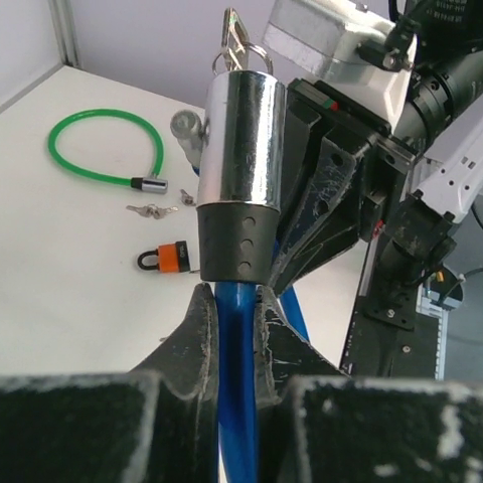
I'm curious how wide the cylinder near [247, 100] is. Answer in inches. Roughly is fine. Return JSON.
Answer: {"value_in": 1}
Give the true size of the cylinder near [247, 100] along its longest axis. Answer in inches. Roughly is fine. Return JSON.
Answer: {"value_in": 2}
